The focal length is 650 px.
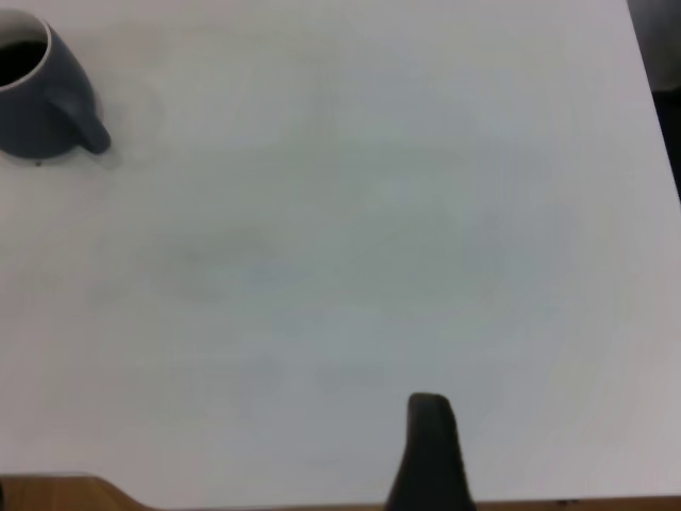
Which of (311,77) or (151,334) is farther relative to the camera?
(311,77)

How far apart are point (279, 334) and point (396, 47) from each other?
0.289 meters

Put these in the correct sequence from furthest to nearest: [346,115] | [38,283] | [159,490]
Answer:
1. [346,115]
2. [38,283]
3. [159,490]

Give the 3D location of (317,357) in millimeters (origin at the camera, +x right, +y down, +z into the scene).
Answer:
(-12, 70, 473)

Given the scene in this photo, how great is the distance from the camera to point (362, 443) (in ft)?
1.473

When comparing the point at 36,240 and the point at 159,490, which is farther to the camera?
the point at 36,240

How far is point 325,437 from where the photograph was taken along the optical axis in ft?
1.476

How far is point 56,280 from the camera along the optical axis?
492 mm

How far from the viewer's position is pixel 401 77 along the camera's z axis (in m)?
0.577

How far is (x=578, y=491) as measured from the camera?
43.9cm

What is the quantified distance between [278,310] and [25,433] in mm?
191

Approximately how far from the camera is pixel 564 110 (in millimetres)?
567

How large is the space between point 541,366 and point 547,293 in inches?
2.31

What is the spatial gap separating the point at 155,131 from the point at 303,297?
19.5cm

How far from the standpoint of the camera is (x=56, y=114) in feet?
1.609

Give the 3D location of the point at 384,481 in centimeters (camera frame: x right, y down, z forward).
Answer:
(3.4, 14.9, 43.9)

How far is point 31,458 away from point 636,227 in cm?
48.1

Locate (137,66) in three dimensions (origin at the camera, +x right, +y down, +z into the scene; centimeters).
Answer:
(-17.3, -17.1, 57.4)

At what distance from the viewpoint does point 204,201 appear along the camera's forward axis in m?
0.522

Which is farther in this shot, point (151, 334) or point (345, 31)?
point (345, 31)

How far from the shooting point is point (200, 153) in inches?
21.26

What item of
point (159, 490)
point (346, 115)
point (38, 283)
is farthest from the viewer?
point (346, 115)

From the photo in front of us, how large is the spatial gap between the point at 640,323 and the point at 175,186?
37.6cm
